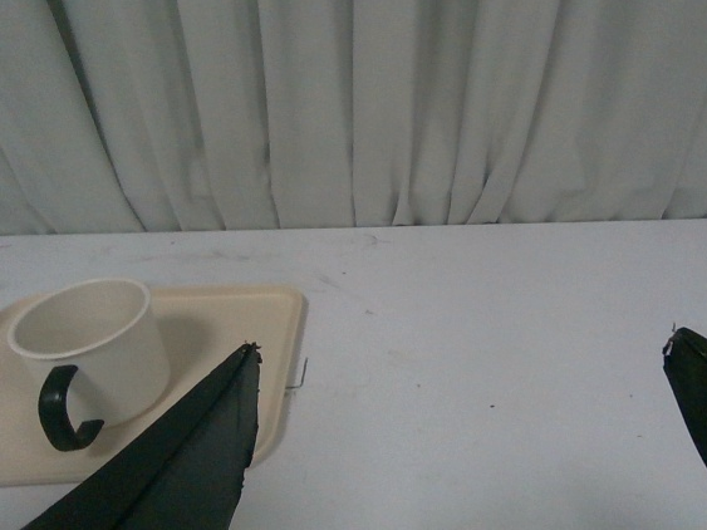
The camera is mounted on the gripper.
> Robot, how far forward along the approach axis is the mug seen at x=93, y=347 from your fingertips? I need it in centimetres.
18.3 centimetres.
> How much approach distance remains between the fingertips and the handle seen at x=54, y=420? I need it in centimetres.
13.8 centimetres.
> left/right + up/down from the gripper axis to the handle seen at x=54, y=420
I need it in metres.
Left: 0.231 metres and down: 0.191 metres.
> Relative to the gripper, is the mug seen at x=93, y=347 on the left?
Yes.
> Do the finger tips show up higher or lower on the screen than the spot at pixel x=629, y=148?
Lower.
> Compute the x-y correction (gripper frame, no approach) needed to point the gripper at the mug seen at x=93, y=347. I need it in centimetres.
Left: 22.4 centimetres and down: 17.1 centimetres.
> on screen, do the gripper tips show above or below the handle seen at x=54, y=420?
Above.
